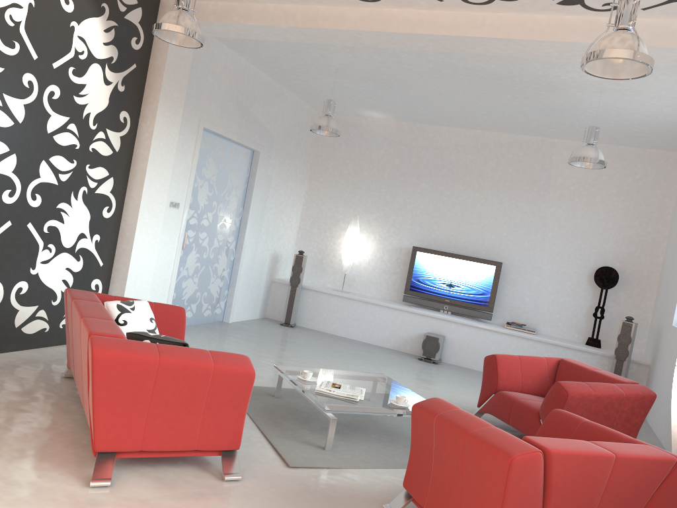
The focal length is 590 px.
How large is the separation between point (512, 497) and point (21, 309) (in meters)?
4.31

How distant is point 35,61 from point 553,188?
684 centimetres

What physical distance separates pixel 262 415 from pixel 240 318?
13.8 feet

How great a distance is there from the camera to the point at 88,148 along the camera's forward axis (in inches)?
212

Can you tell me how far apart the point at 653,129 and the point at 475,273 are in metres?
2.99

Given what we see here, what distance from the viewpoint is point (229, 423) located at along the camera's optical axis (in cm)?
341

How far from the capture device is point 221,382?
10.9 ft

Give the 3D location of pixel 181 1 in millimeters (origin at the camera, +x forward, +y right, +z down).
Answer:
(4307, -1153, -1853)

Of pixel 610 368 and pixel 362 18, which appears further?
pixel 610 368

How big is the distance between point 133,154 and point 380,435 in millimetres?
3668

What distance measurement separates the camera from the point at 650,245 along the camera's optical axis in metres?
8.14

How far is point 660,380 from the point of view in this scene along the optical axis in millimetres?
6724

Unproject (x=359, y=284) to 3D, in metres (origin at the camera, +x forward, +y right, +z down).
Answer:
(9.57, 0.35, 0.49)

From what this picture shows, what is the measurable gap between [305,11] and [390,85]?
7.62 ft

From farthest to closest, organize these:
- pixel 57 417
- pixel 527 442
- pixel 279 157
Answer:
pixel 279 157, pixel 57 417, pixel 527 442

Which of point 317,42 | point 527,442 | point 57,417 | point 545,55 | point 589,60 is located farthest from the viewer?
point 317,42

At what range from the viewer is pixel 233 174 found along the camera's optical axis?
7935mm

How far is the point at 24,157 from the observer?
4777mm

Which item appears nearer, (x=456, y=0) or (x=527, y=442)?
(x=527, y=442)

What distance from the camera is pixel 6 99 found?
4541 millimetres

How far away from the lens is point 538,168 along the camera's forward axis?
8.69 m

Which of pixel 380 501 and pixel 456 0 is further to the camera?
pixel 456 0

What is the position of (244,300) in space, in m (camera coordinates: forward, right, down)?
(8.67, -1.39, 0.69)
